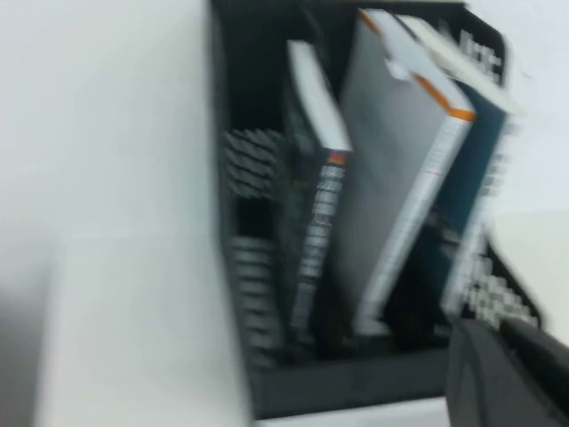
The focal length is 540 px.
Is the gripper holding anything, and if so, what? The gripper doesn't appear to be holding anything.
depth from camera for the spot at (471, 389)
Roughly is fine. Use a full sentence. The z-distance from the camera to the spot at (471, 389) is 9 cm.
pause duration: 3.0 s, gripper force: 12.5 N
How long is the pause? The pause lasts 3.0 s.
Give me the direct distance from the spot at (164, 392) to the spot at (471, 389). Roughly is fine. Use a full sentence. The direct distance between the spot at (164, 392) and the spot at (471, 389) works out to 45 cm.
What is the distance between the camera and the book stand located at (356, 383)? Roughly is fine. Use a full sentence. The book stand located at (356, 383) lies at roughly 44 cm from the camera.
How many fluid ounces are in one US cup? 8 fluid ounces
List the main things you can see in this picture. Books, a black holder, a white surface, part of a gripper
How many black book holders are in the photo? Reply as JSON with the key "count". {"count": 1}
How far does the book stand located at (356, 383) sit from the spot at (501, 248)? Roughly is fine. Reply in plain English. Straight-line distance, the spot at (501, 248) to the book stand located at (356, 383): 37 cm.
